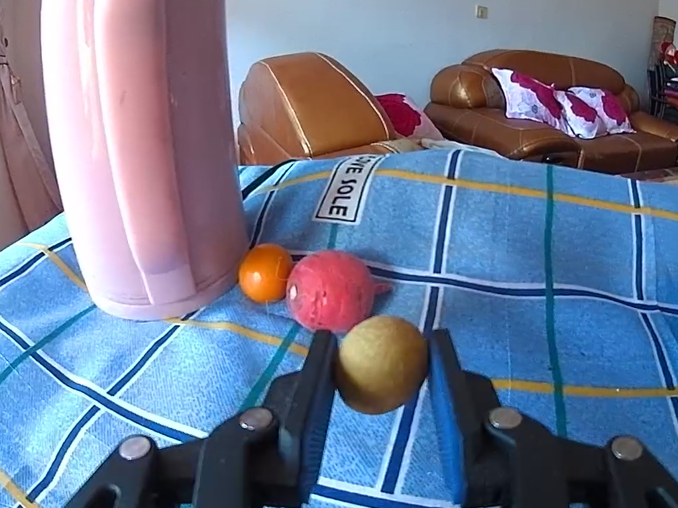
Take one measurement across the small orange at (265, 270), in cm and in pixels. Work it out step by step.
Physical size: about 3.9 cm
Endpoints: (256, 302), (273, 243)
Apparent size = sqrt((273 - 256)^2 + (302 - 243)^2) = 61 px
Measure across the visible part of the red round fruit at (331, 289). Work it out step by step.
Physical size: about 4.9 cm
Endpoints: (308, 328), (353, 255)
Apparent size = sqrt((353 - 308)^2 + (328 - 255)^2) = 86 px
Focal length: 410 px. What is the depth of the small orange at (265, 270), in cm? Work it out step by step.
Depth = focal length * physical size / apparent size = 410 * 3.9 / 61 = 26.2 cm
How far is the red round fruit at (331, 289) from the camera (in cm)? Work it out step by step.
Depth = focal length * physical size / apparent size = 410 * 4.9 / 86 = 23.4 cm
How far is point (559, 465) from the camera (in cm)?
5.9
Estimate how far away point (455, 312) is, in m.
0.252
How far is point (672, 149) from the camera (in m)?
2.523
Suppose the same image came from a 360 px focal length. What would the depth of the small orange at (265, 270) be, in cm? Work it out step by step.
Depth = focal length * physical size / apparent size = 360 * 3.9 / 61 = 23.0 cm
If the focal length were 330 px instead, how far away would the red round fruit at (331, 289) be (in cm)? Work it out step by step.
Depth = focal length * physical size / apparent size = 330 * 4.9 / 86 = 18.8 cm
